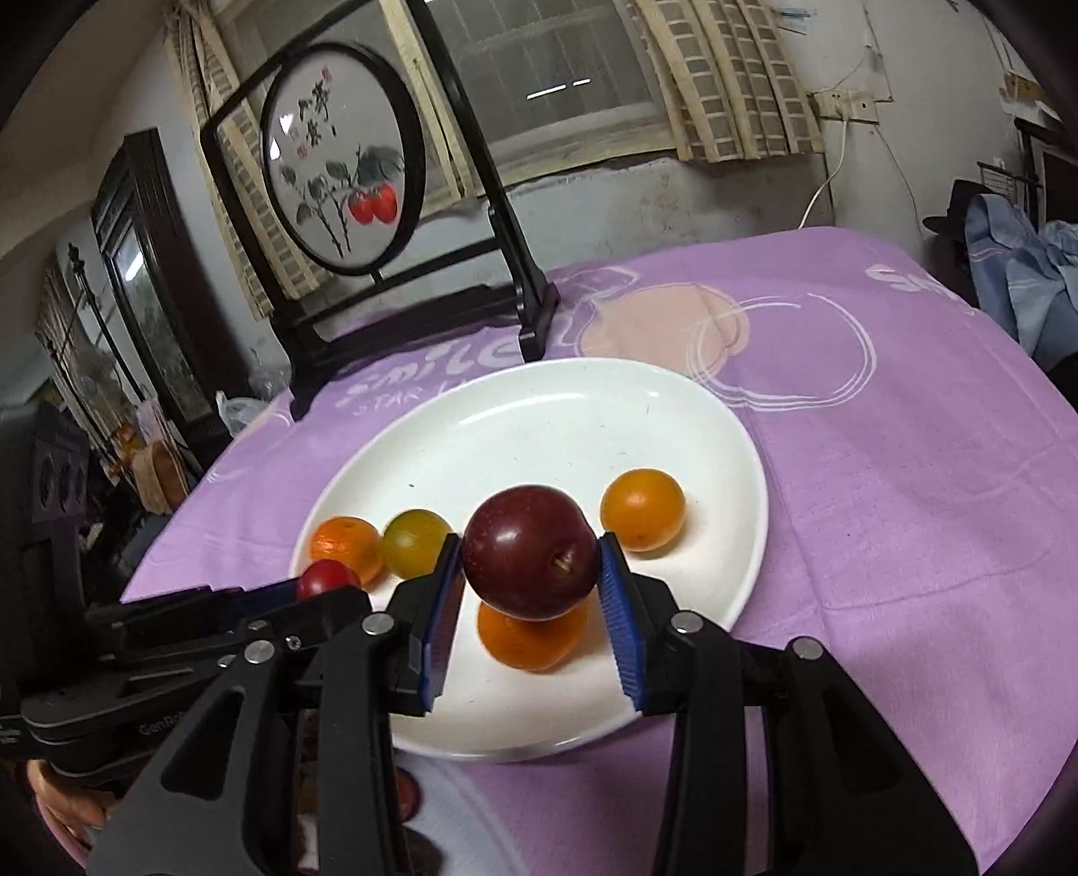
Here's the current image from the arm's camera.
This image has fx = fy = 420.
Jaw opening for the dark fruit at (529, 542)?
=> Best guess: 0.037m.
